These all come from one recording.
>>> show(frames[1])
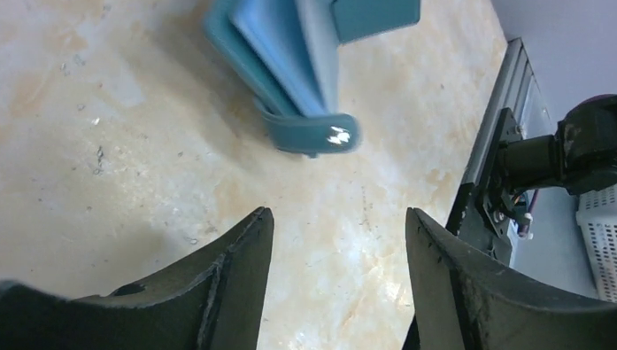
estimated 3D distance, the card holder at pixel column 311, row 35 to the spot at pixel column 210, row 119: 6.9 centimetres
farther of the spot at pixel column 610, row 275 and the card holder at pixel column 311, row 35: the spot at pixel column 610, row 275
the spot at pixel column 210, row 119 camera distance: 19.5 centimetres
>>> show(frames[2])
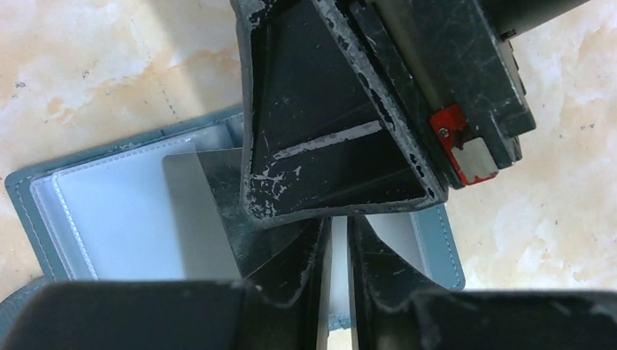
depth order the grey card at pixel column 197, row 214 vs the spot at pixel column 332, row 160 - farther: the grey card at pixel column 197, row 214
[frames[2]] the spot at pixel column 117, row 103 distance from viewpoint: 15.0 centimetres
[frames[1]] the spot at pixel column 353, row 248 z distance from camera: 25.7 centimetres
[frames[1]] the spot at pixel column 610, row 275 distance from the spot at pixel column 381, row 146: 71.9 centimetres
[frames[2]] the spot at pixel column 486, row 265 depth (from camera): 18.0 centimetres
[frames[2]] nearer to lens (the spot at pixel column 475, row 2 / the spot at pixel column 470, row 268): the spot at pixel column 475, row 2
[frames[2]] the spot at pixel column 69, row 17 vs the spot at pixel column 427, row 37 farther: the spot at pixel column 69, row 17
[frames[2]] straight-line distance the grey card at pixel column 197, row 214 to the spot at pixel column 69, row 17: 8.6 centimetres
